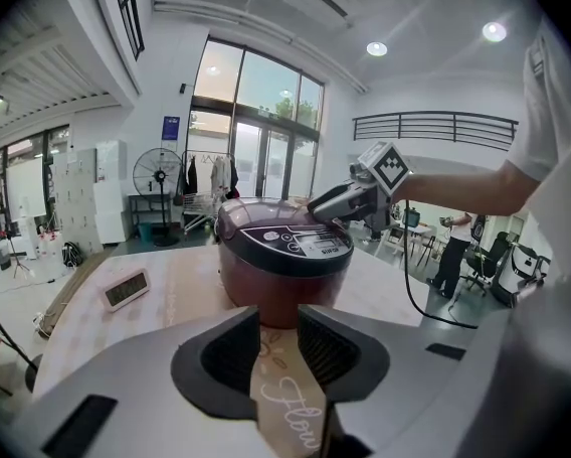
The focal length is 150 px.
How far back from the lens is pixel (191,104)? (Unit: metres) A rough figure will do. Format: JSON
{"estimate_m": 2.24}
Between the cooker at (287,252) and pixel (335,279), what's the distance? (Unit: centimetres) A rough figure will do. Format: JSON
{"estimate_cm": 9}
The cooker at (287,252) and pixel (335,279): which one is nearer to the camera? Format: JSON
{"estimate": "cooker at (287,252)"}
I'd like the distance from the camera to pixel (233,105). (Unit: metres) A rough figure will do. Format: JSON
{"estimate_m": 2.72}
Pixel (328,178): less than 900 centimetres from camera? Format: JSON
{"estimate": true}
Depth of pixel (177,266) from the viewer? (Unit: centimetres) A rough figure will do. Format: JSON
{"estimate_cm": 44}
